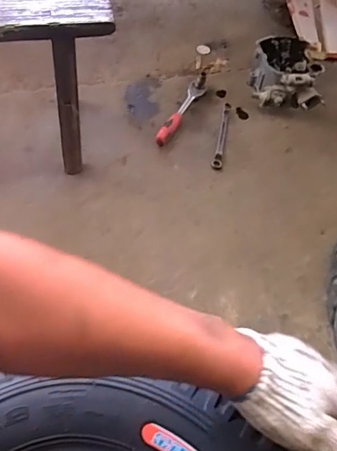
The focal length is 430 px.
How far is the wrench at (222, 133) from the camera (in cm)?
94.7
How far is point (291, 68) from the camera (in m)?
0.987
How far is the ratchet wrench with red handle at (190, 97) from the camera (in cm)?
98.3
